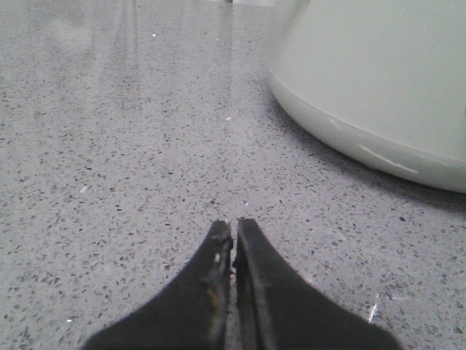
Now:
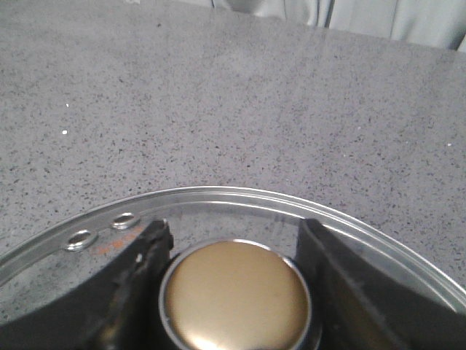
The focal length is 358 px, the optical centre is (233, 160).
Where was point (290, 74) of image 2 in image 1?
[102, 14]
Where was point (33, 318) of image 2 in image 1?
on the gripper
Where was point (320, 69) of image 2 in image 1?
[128, 11]
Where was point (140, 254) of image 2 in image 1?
on the gripper
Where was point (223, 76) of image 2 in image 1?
[41, 16]
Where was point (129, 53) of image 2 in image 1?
out of view
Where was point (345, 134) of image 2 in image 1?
[145, 38]
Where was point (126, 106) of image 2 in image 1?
out of view
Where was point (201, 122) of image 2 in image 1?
[20, 38]
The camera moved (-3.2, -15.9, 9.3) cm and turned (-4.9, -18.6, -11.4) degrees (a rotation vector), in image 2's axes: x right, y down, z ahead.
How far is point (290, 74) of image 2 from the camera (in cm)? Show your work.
Match in image 1: (102, 14)
Lens distortion: small
Corrected for the turn = (102, 14) rotated by (4.9, 18.6, 11.4) degrees = (254, -26)
Parallax in y = -26 - 74 = -100 px
Pixels from centre = -26 - 160 = -186 px
Depth = (focal length * move down - pixels from centre * move ahead) / parallax = (358 * (-15.9) - (-186) * 9.3) / (-100) = (-5692.2 - (-1729.8)) / (-100) = -3962.4 / (-100) = 39.6 cm
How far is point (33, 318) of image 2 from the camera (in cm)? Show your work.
Match in image 1: it moves with the camera, so can't triangulate
Estimated depth ~ 6.5 cm
